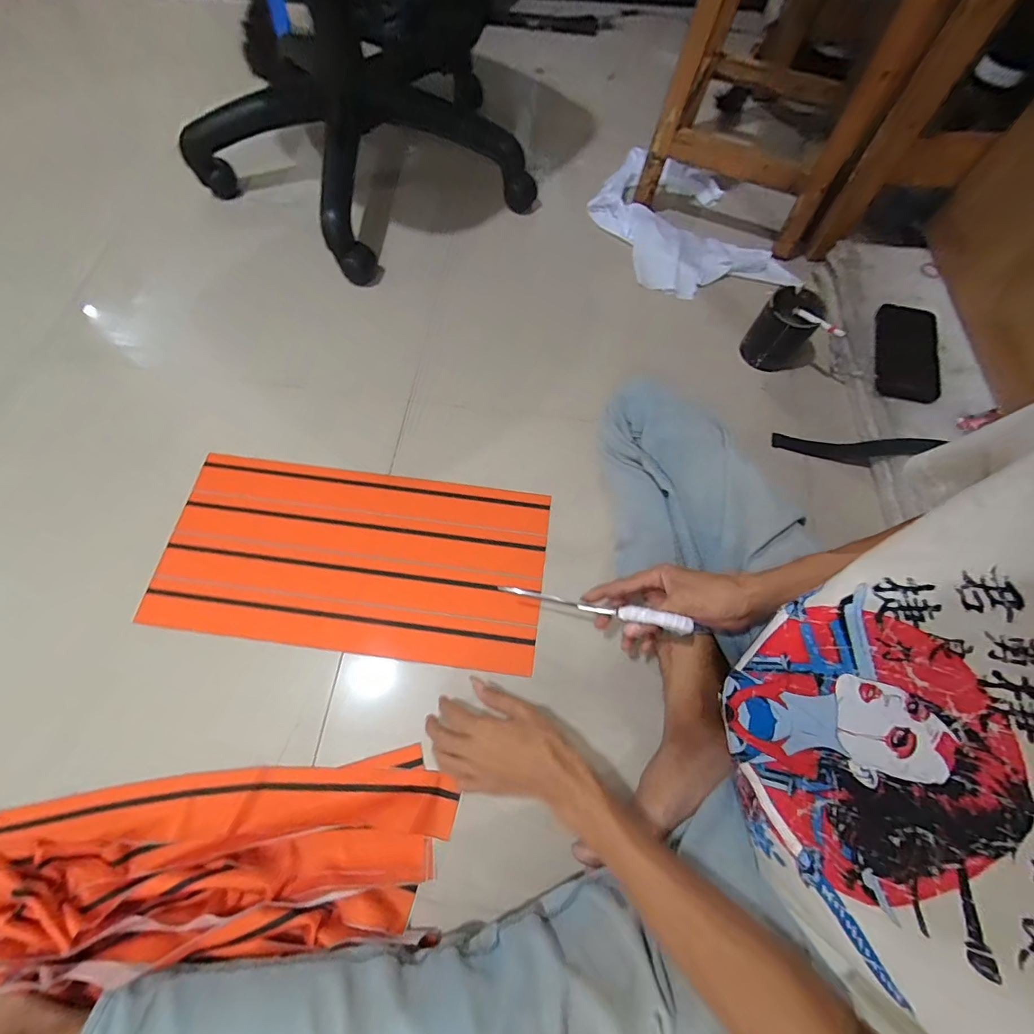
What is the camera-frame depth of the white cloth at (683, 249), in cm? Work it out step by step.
Opposite edges: (588, 203), (801, 284)
Real span across the view ≈ 43.1 cm
Span in pixels = √((801 - 588)² + (284 - 203)²) = 228 px
Focal length ≈ 450 px
Distance = focal length · real span / span in pixels = 450 · 43.1 / 228 = 85.1 cm
